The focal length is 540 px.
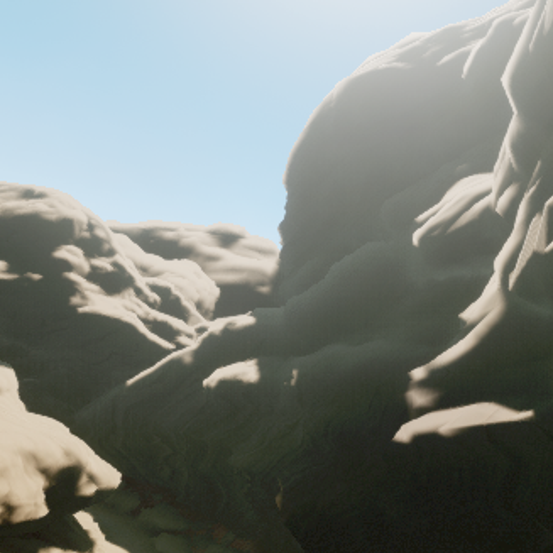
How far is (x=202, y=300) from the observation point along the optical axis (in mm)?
72269

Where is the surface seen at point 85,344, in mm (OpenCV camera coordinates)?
(-18473, 6515, 49526)

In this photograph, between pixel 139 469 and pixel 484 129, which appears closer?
pixel 139 469

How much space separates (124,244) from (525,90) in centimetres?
5479

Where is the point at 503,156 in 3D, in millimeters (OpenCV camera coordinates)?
(10968, -5715, 30898)

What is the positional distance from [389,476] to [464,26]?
6178 cm

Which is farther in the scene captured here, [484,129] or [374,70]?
[374,70]

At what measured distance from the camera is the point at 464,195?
35.5 m

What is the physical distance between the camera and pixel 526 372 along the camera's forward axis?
867 inches

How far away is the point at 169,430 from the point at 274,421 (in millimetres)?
10327

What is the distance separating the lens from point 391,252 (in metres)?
45.0

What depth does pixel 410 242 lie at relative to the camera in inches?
1752

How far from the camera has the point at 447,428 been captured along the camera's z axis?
72.7 ft

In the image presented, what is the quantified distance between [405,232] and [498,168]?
1603 cm

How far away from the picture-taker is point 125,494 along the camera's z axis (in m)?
43.3

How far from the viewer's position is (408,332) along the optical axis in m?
34.5

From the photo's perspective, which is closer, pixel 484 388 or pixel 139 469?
pixel 484 388

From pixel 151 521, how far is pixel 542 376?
29507mm

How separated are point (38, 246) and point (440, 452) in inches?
1481

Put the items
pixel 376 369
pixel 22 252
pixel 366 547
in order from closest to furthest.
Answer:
pixel 366 547, pixel 376 369, pixel 22 252

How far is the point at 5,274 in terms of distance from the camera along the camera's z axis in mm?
40768

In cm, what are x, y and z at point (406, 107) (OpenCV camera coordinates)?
(1330, -1775, 6548)

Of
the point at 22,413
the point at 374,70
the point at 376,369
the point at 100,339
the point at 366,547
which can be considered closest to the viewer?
the point at 366,547
